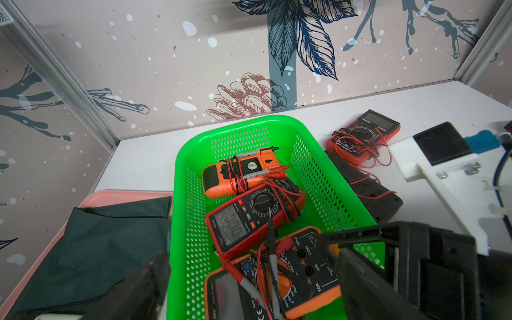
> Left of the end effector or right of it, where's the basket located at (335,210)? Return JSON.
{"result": "right"}
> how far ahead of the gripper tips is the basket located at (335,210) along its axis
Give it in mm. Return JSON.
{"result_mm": 153}
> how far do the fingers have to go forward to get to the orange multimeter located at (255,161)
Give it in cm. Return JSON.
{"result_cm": 28.4}
